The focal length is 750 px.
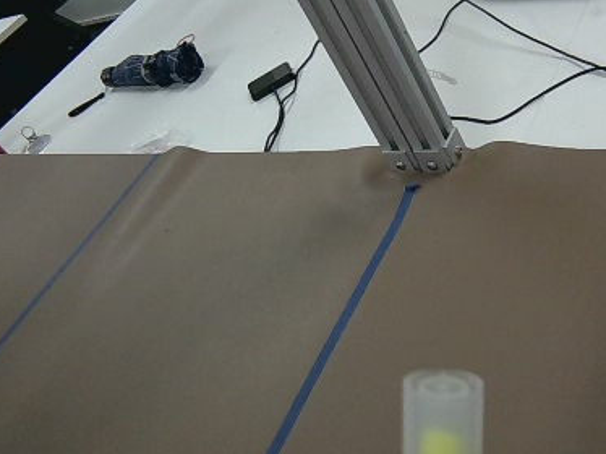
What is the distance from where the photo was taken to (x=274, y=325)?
61.4 cm

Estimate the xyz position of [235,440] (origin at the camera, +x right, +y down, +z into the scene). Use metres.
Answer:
(-0.047, 0.152, 0.552)

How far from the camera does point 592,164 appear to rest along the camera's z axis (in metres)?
0.555

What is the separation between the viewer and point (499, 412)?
45.7 cm

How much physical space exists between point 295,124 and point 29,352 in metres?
0.457

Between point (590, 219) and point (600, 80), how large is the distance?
1.064 feet

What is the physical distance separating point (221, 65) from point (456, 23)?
17.85 inches

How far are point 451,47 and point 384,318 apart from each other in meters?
0.540

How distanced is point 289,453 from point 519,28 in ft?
2.114

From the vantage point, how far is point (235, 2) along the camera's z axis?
1.481 m

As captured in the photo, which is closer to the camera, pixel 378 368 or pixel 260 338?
pixel 378 368

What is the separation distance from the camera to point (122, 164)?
959 mm

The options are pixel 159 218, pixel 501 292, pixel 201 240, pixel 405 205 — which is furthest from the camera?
pixel 159 218

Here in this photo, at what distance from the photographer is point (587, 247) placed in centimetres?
50.6

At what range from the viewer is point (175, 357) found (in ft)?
2.126

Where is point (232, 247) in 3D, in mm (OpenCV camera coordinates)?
(-66, 19, 719)

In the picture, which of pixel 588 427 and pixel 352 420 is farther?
pixel 352 420

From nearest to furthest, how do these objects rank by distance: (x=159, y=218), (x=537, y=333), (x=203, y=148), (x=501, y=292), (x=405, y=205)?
(x=537, y=333), (x=501, y=292), (x=405, y=205), (x=159, y=218), (x=203, y=148)

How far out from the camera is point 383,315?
1.840ft

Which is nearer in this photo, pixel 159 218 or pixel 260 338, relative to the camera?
pixel 260 338

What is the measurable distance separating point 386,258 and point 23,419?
355 millimetres

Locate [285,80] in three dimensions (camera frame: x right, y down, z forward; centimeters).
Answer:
(-2.6, -22.3, 113.4)

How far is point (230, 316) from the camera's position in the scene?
0.649 m
